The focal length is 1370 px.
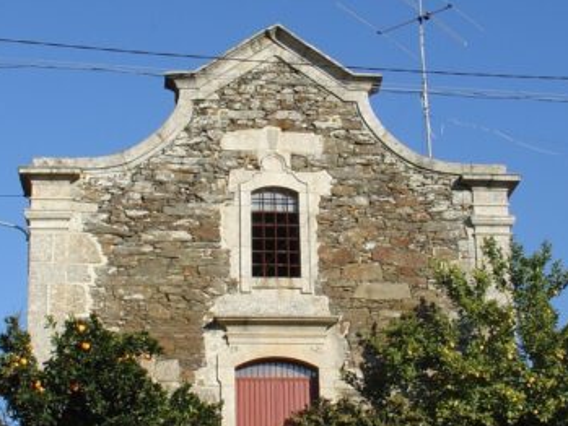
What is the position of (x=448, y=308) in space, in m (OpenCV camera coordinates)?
(2.17, 1.25, 18.09)

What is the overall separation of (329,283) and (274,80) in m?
3.00

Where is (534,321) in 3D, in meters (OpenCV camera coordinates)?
(3.18, 1.38, 17.45)

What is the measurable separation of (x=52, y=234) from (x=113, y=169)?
1204 mm

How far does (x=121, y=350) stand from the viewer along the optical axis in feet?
53.8

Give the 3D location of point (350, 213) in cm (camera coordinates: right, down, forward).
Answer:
(90, 1, 1844)

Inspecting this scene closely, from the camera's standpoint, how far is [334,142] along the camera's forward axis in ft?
61.7

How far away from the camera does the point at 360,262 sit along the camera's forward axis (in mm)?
18216

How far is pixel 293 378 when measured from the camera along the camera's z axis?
1785cm

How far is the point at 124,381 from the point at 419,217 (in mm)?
4876

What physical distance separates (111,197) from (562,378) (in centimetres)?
626

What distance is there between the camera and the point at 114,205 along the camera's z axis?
59.4 feet

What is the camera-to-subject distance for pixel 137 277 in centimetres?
1786

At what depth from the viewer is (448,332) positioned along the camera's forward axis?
17.6 m

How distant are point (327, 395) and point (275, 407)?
2.27 ft

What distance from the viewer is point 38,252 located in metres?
17.7

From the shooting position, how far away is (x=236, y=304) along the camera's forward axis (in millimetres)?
17826

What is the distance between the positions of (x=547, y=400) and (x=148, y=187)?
5858 millimetres
